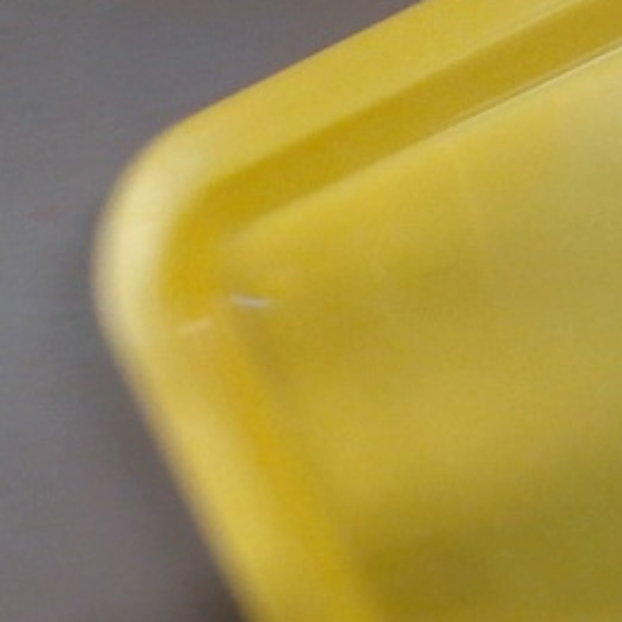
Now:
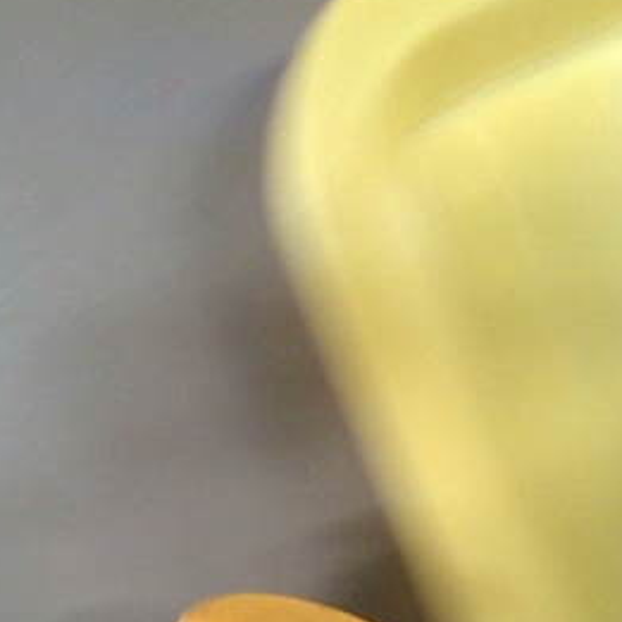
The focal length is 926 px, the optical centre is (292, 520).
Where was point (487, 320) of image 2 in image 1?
[293, 384]
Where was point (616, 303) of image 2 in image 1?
[396, 368]
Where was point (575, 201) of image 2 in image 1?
[359, 289]
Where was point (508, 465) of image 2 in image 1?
[317, 497]
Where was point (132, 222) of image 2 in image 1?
[9, 315]
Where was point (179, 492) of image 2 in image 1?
[58, 522]
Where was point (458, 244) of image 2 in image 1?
[266, 326]
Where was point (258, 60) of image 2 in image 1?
[101, 188]
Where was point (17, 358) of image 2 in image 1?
out of view
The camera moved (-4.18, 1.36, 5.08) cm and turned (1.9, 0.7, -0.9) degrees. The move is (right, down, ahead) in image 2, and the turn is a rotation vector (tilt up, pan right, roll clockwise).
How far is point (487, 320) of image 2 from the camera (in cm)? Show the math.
Same point in image 1: (293, 384)
Lens distortion: small
Corrected for the turn = (293, 384) rotated by (-1.9, -0.7, 0.9) degrees = (284, 415)
Parallax in x = 284 - 487 = -203 px
Pixels from centre = 284 - 292 = -8 px
Depth = (focal length * move right - pixels from centre * move ahead) / parallax = (926 * (-4.18) - (-8) * 5.08) / (-203) = (-3870.68 - (-40.64)) / (-203) = -3830.04 / (-203) = 18.9 cm
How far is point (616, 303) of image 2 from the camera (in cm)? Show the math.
Same point in image 1: (396, 368)
Lens distortion: small
Corrected for the turn = (396, 368) rotated by (-1.9, -0.7, 0.9) degrees = (386, 401)
Parallax in x = 386 - 616 = -230 px
Pixels from centre = 386 - 292 = 94 px
Depth = (focal length * move right - pixels from centre * move ahead) / parallax = (926 * (-4.18) - 94 * 5.08) / (-230) = (-3870.68 - 477.52) / (-230) = -4348.2 / (-230) = 18.9 cm
